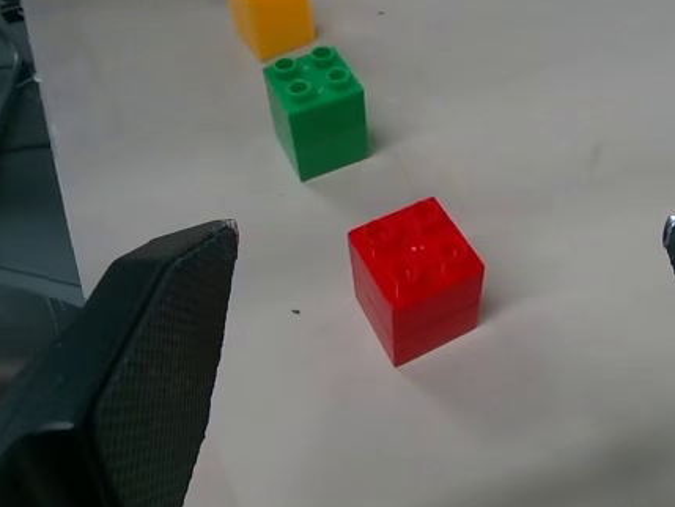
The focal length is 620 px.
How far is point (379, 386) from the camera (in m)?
0.19
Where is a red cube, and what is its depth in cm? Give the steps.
Pixel: (417, 270)
Endpoints: (387, 216), (449, 340)
Size in the image = √((449 − 387)² + (340 − 216)²) = 139 px
Actual size ≈ 4.4 cm
Depth = focal length × actual size / size in the image = 620 × 4.4 / 139 = 19.6 cm
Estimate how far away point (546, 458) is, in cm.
16.9
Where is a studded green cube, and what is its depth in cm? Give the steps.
Pixel: (315, 93)
Endpoints: (303, 58), (337, 167)
Size in the image = √((337 − 303)² + (167 − 58)²) = 114 px
Actual size ≈ 4.4 cm
Depth = focal length × actual size / size in the image = 620 × 4.4 / 114 = 23.9 cm
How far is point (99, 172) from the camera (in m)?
0.25
